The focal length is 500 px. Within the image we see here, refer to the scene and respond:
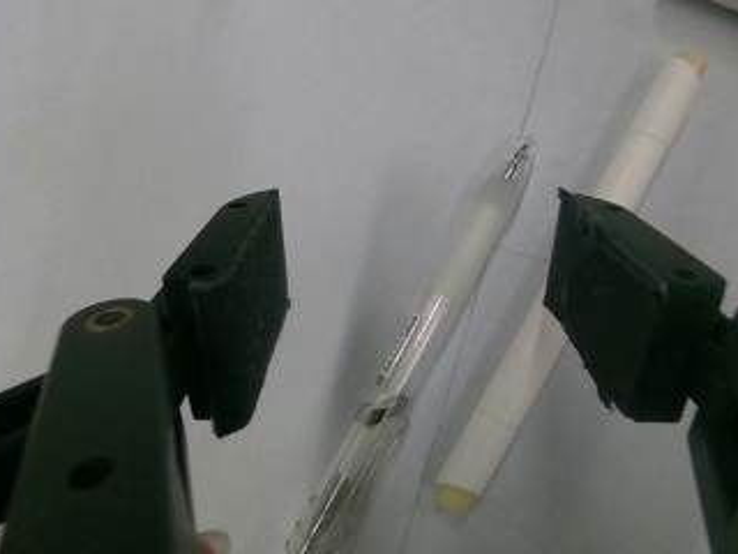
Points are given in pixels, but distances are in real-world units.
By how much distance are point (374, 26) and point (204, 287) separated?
0.394 ft

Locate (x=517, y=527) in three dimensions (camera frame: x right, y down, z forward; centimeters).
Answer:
(4.4, 7.3, 14.5)

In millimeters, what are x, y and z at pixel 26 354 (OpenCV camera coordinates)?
(-111, 25, 165)

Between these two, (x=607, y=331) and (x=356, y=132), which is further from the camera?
(x=356, y=132)

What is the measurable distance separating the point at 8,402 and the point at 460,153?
0.419ft

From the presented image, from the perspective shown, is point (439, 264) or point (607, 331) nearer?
point (607, 331)

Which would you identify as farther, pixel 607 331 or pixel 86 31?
pixel 86 31

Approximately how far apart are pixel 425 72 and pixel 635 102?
0.065 meters

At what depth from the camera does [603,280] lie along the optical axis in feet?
0.296

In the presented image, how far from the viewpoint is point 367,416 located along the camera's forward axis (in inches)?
5.69

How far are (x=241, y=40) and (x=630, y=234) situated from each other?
0.137 meters

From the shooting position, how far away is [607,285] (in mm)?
89

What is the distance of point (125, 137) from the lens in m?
0.167

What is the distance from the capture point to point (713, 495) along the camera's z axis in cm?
6.7

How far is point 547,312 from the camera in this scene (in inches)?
5.60

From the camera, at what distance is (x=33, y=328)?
16.5 cm

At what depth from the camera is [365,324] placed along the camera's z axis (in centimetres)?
15.4

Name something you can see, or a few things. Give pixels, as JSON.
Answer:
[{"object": "clear pen", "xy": [420, 347]}]
